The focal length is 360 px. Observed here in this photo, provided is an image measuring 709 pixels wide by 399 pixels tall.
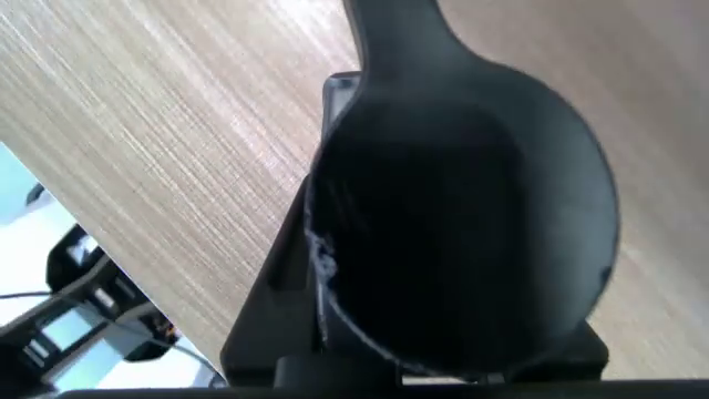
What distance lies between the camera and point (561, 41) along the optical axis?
0.801ft

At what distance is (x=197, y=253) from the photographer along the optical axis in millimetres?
246

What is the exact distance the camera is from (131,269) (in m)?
0.24

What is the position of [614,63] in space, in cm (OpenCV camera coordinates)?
(17.9, -9.1, 24.4)

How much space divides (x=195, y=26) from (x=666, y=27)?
0.32m

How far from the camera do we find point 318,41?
0.24 meters

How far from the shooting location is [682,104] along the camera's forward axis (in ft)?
0.80

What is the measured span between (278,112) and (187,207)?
90 millimetres

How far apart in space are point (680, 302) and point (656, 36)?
0.18 m

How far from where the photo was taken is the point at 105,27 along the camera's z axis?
0.796ft

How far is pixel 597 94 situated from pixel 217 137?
0.26 m

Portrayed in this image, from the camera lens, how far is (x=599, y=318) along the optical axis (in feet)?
0.82

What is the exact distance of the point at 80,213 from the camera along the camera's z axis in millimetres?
243

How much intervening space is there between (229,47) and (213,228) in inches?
4.87

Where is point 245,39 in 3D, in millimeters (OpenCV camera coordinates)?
(-72, -106, 243)

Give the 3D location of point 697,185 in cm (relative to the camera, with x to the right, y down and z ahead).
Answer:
(23.7, -0.7, 24.5)

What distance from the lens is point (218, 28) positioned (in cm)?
24.3

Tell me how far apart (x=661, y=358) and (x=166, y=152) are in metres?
0.37
